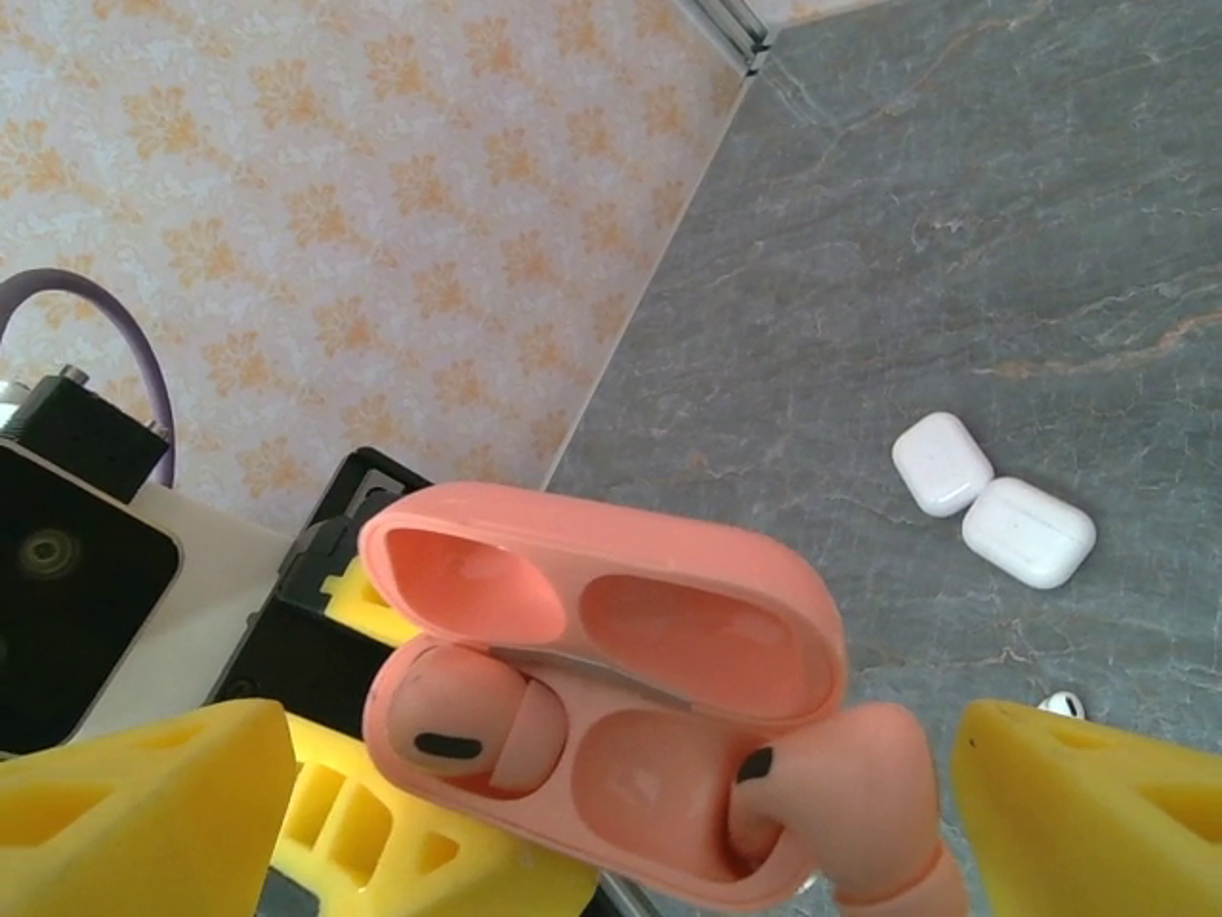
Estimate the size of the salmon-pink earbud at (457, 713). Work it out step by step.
Real size ≈ 1.9 cm
Endpoints: (396, 693), (561, 748)
Size in the image = sqrt((561 - 396)^2 + (748 - 693)^2) = 174 px
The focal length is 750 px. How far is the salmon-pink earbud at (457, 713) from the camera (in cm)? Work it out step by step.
Distance = focal length * real size / size in the image = 750 * 1.9 / 174 = 8.2 cm
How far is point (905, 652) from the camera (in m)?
0.414
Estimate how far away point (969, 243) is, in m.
0.485
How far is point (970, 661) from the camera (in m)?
0.387
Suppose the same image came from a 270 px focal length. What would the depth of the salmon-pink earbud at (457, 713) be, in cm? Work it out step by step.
Distance = focal length * real size / size in the image = 270 * 1.9 / 174 = 2.9 cm
